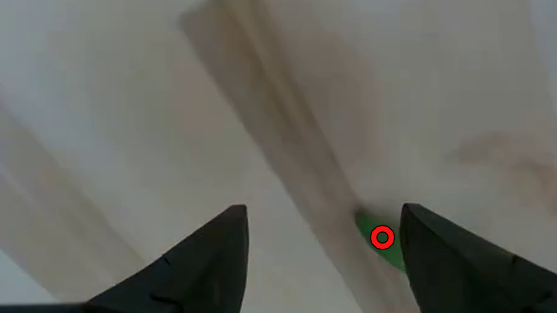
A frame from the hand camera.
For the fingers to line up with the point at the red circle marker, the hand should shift 22 millimetres to the right.
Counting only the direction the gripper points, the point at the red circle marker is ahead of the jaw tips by 22 millimetres.
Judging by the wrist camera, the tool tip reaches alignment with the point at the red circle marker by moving down.
